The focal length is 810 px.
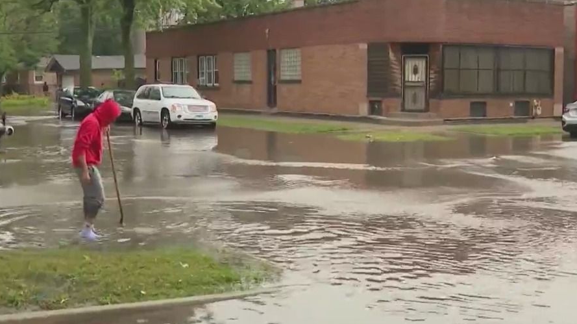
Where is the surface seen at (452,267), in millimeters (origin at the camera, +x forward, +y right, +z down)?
(8111, 1639, 1054)

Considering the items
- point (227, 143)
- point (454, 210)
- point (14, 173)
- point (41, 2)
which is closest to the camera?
point (454, 210)

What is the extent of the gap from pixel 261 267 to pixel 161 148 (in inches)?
544

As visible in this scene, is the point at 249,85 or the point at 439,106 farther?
the point at 249,85

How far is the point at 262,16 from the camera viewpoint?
129 ft

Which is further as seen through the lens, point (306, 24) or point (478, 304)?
point (306, 24)

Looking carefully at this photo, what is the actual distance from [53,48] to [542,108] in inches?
2126

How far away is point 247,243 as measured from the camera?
9.24 metres

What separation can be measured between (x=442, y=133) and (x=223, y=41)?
1979cm

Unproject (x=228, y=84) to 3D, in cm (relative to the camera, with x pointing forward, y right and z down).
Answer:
(4286, -317, -407)

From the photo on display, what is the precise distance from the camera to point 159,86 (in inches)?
1172

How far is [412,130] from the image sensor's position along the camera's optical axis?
26.7m

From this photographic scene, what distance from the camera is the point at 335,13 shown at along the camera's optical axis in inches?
1315

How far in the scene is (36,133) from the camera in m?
28.2

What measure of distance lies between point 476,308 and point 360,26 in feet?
85.8

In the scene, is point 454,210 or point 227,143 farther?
point 227,143

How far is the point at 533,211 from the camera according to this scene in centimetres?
1145

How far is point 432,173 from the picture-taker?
52.4ft

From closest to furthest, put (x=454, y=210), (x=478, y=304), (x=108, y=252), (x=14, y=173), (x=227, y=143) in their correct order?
(x=478, y=304) → (x=108, y=252) → (x=454, y=210) → (x=14, y=173) → (x=227, y=143)

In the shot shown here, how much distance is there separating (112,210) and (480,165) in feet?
29.1

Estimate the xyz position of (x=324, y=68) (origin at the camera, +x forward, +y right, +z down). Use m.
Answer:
(34.31, 1.51, -3.96)

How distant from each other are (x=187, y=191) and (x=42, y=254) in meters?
5.33

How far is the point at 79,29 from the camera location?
80513 millimetres
